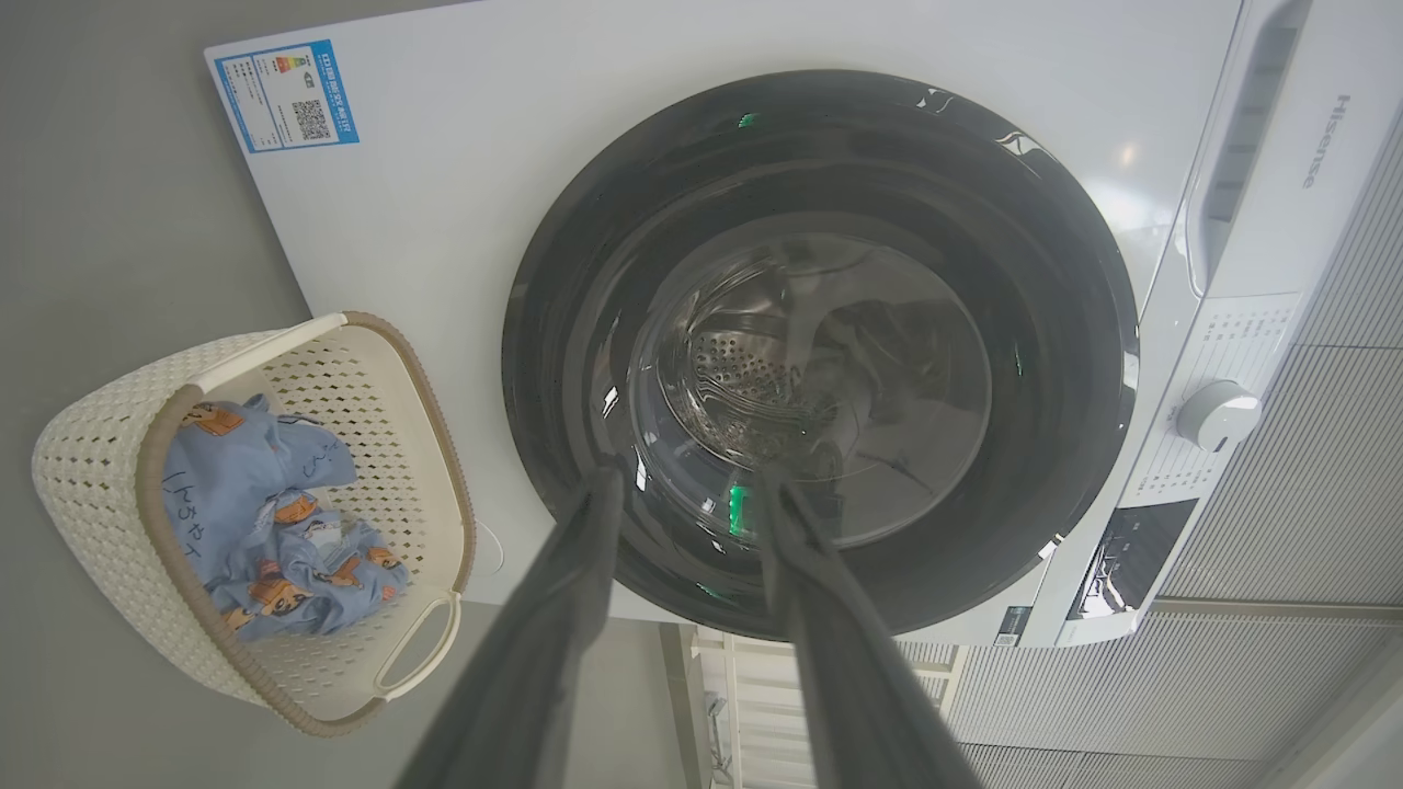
[request] Could you estimate how far the door is from the camera?
[reply] 15.4 in
[request] How wide do my fingers need to spread to hold the control knob?
[reply] 2.2 in
[request] What's the as-the-crow-flies distance from the control knob to the door?
[reply] 19.7 in
[request] What depth would a depth sensor at the camera report for the control knob?
[reply] 15.7 in
